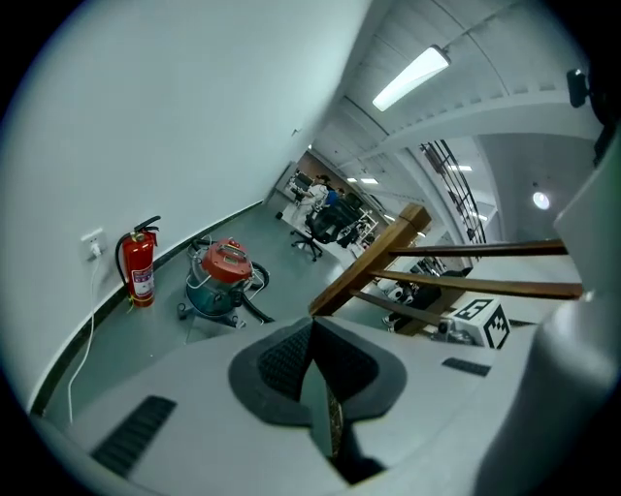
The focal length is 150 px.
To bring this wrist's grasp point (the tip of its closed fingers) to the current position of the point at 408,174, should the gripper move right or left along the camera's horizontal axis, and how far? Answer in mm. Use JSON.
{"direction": "right", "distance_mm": 2031}

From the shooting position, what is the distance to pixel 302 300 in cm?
142.0

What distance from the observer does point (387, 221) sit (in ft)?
16.787

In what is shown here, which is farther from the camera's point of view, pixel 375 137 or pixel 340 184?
pixel 340 184

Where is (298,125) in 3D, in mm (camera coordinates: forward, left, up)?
(1463, 140, 1467)

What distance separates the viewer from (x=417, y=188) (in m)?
2.671

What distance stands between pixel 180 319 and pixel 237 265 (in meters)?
0.469

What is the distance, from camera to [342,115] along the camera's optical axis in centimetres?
259.4

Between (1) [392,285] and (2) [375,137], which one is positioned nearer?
(2) [375,137]

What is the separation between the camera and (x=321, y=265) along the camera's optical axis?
7.839 feet

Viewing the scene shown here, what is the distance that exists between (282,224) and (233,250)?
210.6cm

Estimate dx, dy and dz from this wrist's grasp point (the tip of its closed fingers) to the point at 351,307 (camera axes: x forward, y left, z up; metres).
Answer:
(1.910, -0.605, -0.844)

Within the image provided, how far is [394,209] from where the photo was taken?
4828 millimetres

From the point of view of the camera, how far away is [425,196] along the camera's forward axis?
2.670 meters

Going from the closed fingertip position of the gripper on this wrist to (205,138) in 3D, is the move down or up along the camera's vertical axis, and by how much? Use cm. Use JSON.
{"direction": "up", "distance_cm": 55.6}

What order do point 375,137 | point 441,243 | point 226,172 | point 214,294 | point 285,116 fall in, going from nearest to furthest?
point 214,294, point 226,172, point 285,116, point 375,137, point 441,243

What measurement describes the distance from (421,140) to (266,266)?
8.632 ft

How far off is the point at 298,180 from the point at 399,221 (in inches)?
181.78

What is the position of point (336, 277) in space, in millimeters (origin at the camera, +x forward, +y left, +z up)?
(2419, -442, -521)

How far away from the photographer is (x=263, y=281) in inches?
49.12

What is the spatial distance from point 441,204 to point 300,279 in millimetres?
3521

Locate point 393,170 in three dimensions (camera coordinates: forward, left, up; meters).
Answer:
(3.343, -2.223, 2.030)

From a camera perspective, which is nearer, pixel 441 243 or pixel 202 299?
pixel 202 299

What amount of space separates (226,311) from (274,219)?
6.786ft

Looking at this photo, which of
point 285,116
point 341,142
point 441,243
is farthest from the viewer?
point 341,142

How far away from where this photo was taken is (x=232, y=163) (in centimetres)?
88.5

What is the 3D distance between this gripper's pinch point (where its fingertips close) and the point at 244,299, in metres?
1.023
